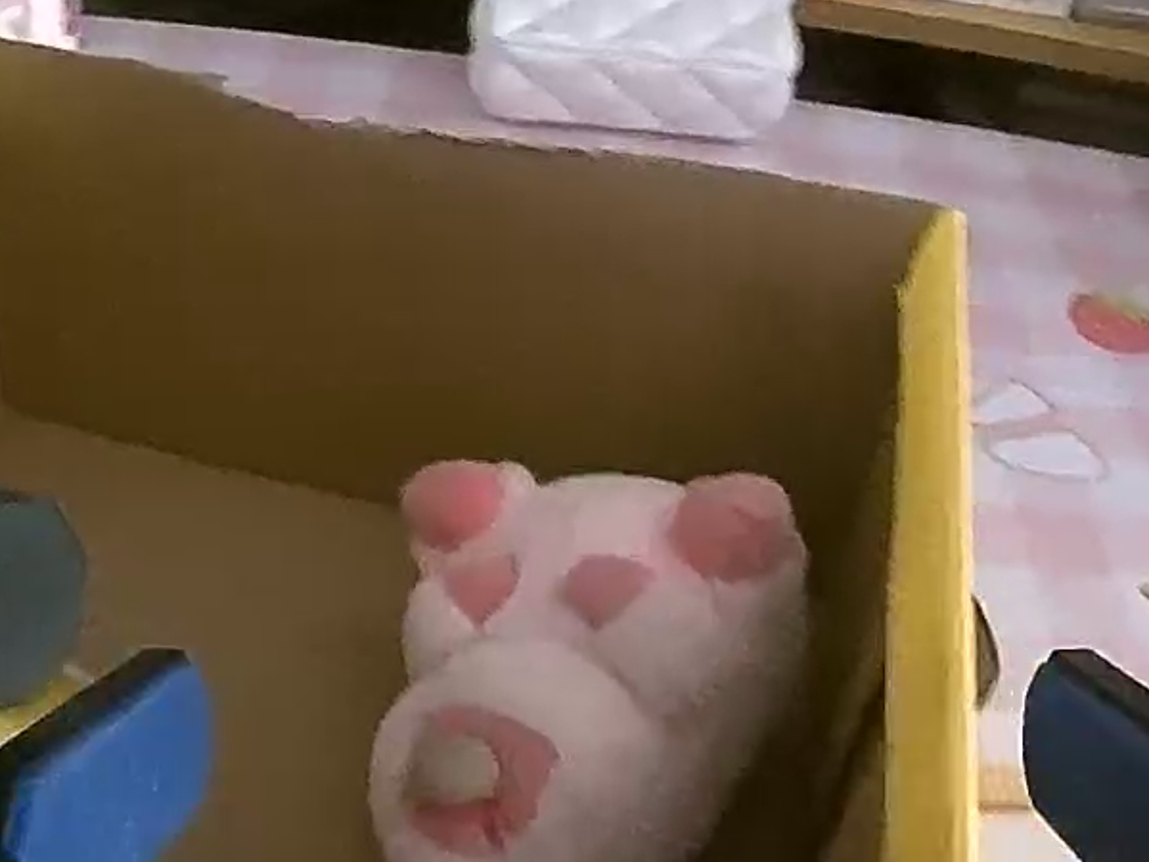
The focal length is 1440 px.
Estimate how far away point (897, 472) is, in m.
0.28
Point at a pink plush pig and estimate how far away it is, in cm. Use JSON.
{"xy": [586, 705], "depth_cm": 25.2}
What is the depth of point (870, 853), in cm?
20.7
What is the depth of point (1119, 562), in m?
0.40
